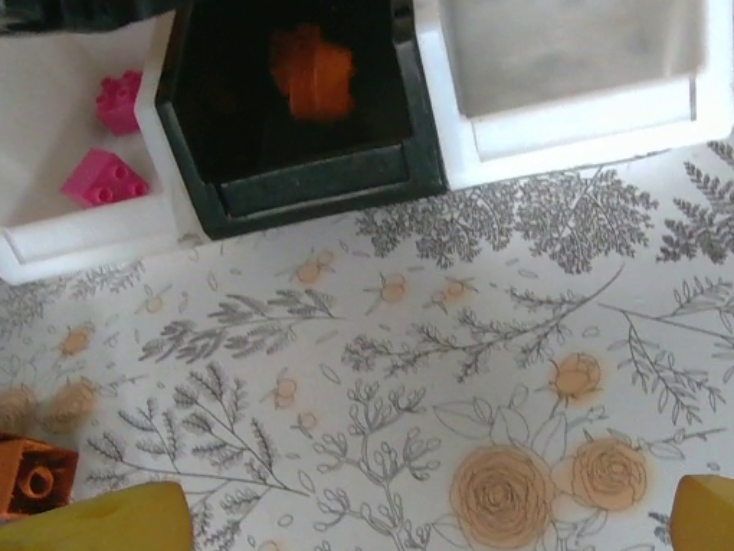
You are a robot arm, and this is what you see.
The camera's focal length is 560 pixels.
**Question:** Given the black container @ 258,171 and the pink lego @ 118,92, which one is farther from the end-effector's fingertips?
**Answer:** The pink lego

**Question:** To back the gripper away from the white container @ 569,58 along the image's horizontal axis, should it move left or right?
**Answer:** Left

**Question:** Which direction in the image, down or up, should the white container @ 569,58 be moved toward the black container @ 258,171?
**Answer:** Down

